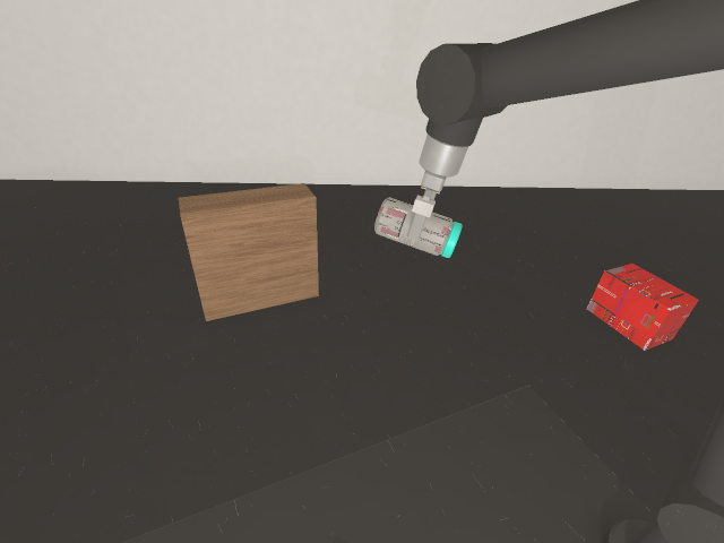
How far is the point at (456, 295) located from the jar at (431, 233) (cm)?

approximately 151.9 cm

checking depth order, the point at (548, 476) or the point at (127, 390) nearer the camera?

the point at (548, 476)

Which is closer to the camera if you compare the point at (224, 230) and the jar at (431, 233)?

the jar at (431, 233)

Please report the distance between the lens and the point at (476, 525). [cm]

approximately 58.4 cm

